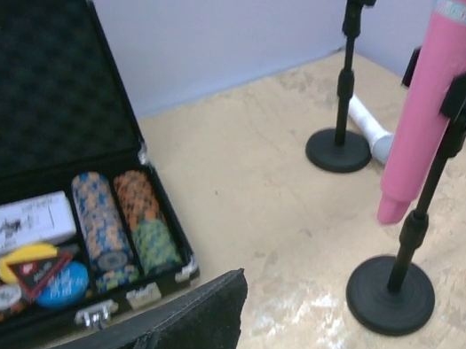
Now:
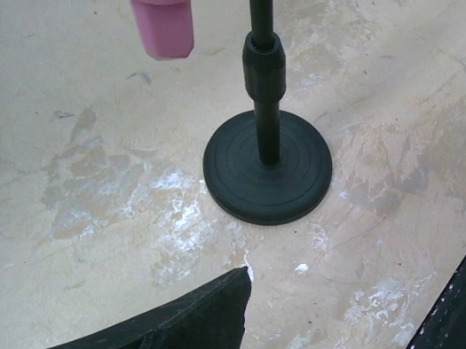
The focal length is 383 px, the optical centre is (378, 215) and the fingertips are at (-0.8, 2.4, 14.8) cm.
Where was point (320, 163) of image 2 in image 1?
[428, 293]
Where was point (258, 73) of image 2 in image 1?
[413, 232]
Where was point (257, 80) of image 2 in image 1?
[411, 236]
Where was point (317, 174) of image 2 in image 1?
[426, 301]
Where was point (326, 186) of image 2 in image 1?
[431, 310]
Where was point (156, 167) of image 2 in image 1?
[315, 291]
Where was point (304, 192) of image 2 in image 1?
[418, 314]
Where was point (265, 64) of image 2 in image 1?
[420, 228]
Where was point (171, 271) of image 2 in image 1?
out of view
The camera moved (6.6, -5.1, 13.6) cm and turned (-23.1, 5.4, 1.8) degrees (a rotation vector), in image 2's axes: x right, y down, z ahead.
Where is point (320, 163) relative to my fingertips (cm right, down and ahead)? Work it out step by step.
Same point in image 1: (428, 293)
Lens distortion: small
Without the rotation = (428, 293) rotated by (23.1, -5.4, -1.8) degrees = (391, 135)
Shift in x = 391 − 320 = 71 px
Pixels from centre = 391 − 378 = 13 px
Depth = (focal length × move right − pixels from centre × move ahead) ÷ shift = (383 × 6.6 − 13 × 13.6) ÷ 71 = (2527.8 − 176.8) ÷ 71 = 2351 ÷ 71 = 33.1 cm
Right of the camera = (x − centre x) × depth ÷ focal length = (320 − 378) × 33.1 ÷ 383 = -5.0 cm
Down from the camera = (y − centre y) × depth ÷ focal length = (163 − 215) × 33.1 ÷ 383 = -4.5 cm
From the fingertips = (right, down, depth) − fingertips = (-5.0, -4.5, 33.1) − (-0.8, 2.4, 14.8) = (-4.2, -6.9, 18.3) cm
Would the fingertips close on that exact spot? no
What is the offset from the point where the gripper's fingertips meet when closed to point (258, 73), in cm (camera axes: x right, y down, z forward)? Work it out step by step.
Same point in image 1: (413, 232)
Lens distortion: small
Without the rotation = (413, 232) rotated by (23.1, -5.4, -1.8) degrees = (375, 71)
Shift in x = 375 − 258 = 117 px
Pixels from centre = 375 − 378 = -3 px
Depth = (focal length × move right − pixels from centre × move ahead) ÷ shift = (383 × 6.6 − (-3) × 13.6) ÷ 117 = (2527.8 − (-40.8)) ÷ 117 = 2568.6 ÷ 117 = 22.0 cm
Right of the camera = (x − centre x) × depth ÷ focal length = (258 − 378) × 22.0 ÷ 383 = -6.9 cm
Down from the camera = (y − centre y) × depth ÷ focal length = (73 − 215) × 22.0 ÷ 383 = -8.2 cm
From the fingertips = (right, down, depth) − fingertips = (-6.9, -8.2, 22.0) − (-0.8, 2.4, 14.8) = (-6.1, -10.6, 7.2) cm
Would the fingertips close on that exact spot? no
